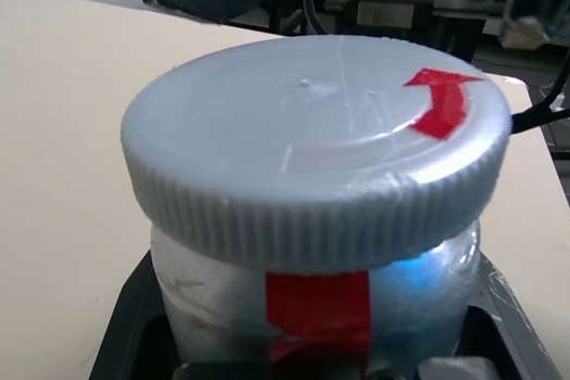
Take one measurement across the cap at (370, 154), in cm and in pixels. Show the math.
Real size ≈ 5.5 cm
Edge pixels: (125, 154), (503, 154)
Size in pixels = 503 - 125 = 378 px
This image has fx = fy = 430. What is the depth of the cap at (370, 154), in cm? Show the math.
Distance = focal length × real size / size in pixels = 430 × 5.5 / 378 = 6.3 cm
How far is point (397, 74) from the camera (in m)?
0.08
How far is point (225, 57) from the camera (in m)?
0.09
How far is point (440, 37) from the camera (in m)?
0.16
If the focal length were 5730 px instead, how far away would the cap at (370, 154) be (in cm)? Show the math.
Distance = focal length × real size / size in pixels = 5730 × 5.5 / 378 = 83.4 cm
